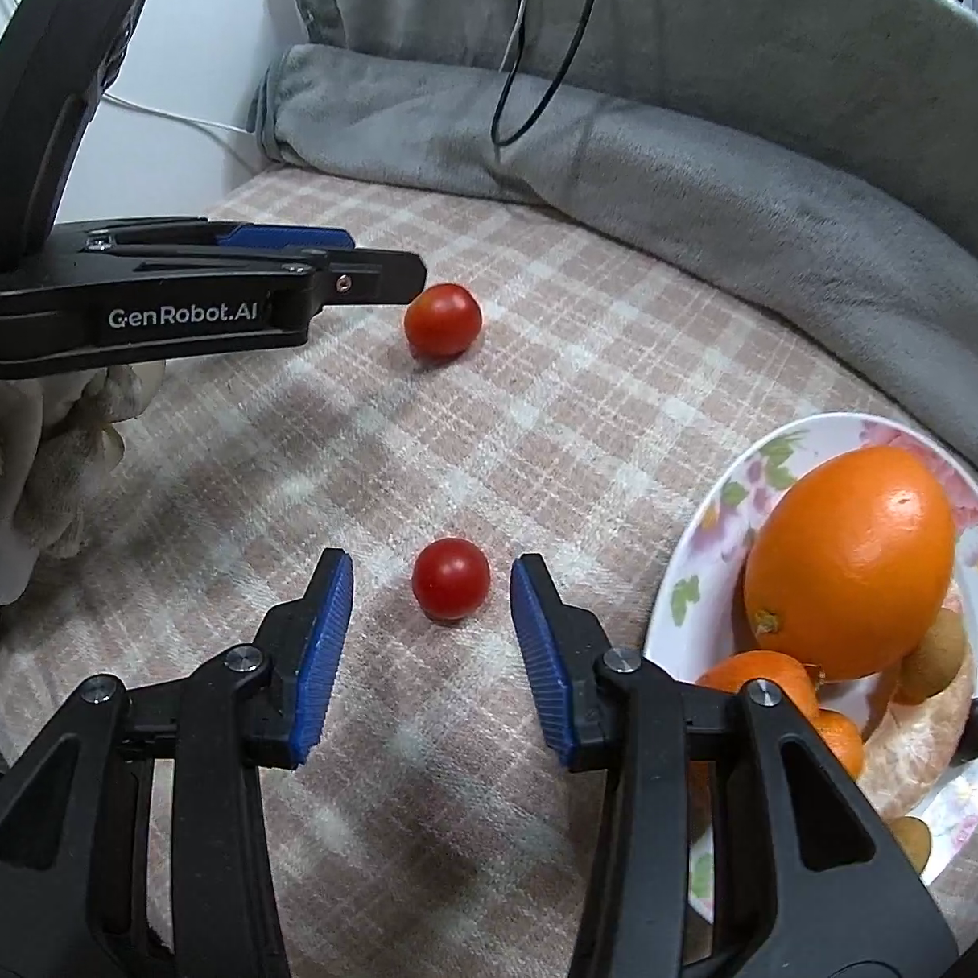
Of the two upright gridlines in a rule-of-thirds overlay, which one, right or left, is more distant from the floral white plate at (x=692, y=623)?
1: right
2: left

2

If the robot shifts sideways to the camera's left, does it go away from or toward the floral white plate at (x=692, y=623)?
1: toward
2: away from

2

